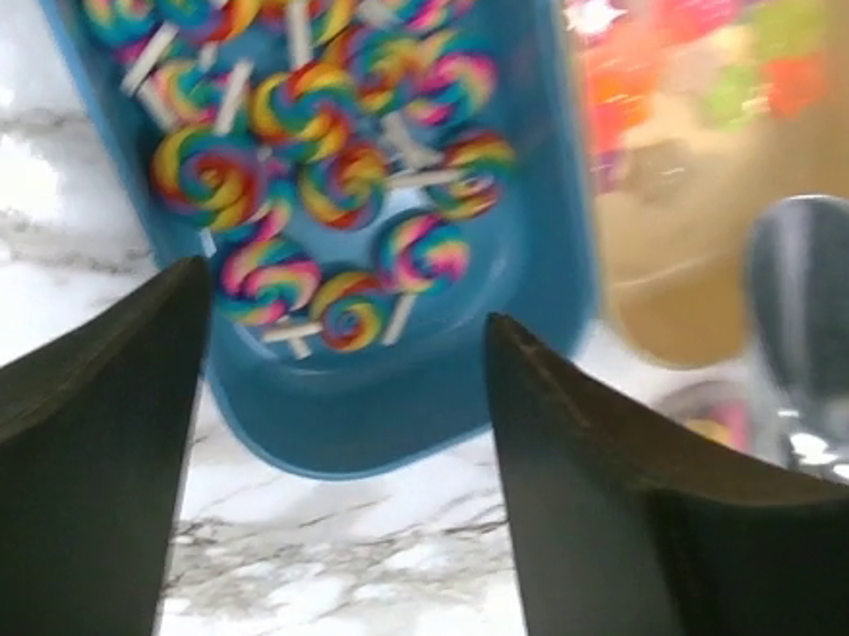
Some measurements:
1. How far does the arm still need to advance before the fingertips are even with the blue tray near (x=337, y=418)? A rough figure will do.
18 millimetres.
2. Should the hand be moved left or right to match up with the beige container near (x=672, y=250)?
Right.
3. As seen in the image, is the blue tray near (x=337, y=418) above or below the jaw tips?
Below.
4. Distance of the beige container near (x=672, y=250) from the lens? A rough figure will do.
248 millimetres.
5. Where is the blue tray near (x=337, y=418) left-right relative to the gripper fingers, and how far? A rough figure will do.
Left by 3 millimetres.
